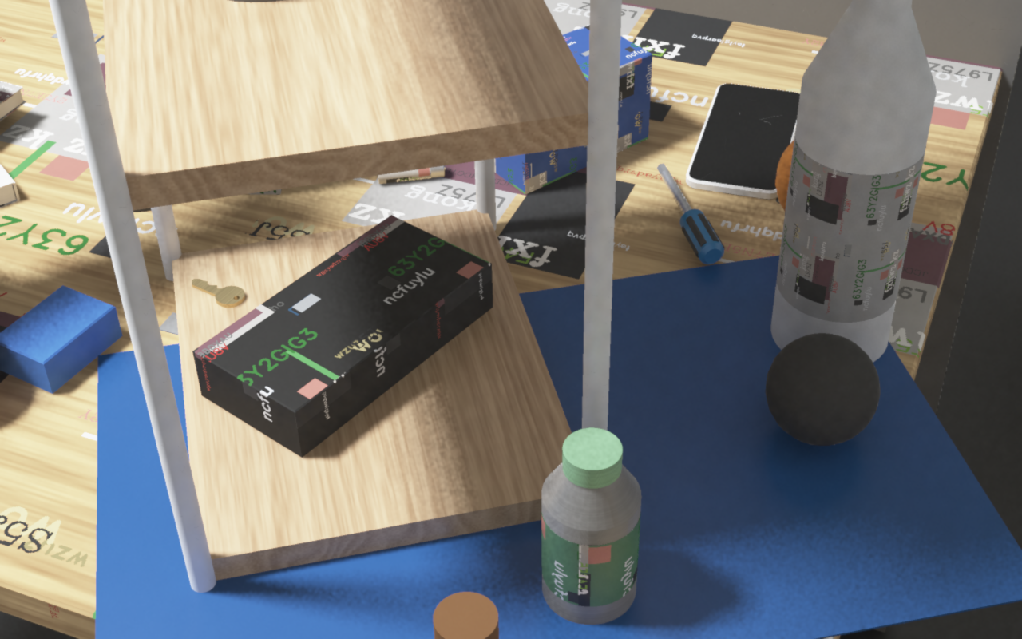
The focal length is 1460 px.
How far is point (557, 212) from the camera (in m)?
1.070
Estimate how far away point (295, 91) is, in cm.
68.8
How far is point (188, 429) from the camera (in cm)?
87.4
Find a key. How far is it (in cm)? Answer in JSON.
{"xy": [223, 294], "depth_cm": 96.8}
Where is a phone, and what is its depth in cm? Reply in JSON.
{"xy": [743, 140], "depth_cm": 112.4}
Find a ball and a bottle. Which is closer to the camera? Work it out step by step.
Ball: at (822, 389), depth ≈ 83.5 cm
Bottle: at (590, 530), depth ≈ 73.1 cm
Depths: 73.1 < 83.5
Closer to the camera: bottle
